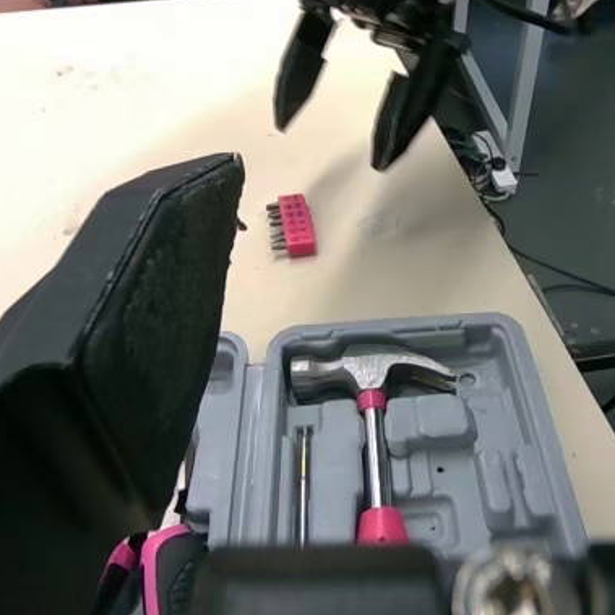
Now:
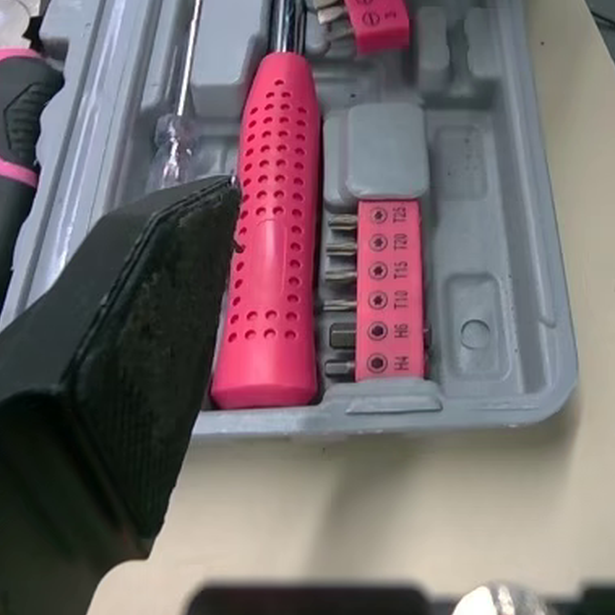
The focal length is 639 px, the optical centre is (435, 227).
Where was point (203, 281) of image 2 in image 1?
on the gripper
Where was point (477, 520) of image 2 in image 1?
out of view
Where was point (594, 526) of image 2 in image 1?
out of view
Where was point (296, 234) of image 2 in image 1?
out of view
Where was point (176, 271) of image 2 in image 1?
on the gripper
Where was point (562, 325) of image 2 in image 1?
out of view
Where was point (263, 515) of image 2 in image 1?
out of view
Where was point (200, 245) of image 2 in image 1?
on the gripper
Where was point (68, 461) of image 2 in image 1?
on the gripper
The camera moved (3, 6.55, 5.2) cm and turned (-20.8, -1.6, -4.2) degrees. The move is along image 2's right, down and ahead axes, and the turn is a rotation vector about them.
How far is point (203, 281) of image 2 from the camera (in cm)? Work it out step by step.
Match in image 1: it moves with the camera, so can't triangulate
Depth by eye ≈ 8.3 cm
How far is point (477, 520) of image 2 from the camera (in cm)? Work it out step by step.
Match in image 1: out of view, so can't triangulate
Depth by eye ≈ 15.4 cm
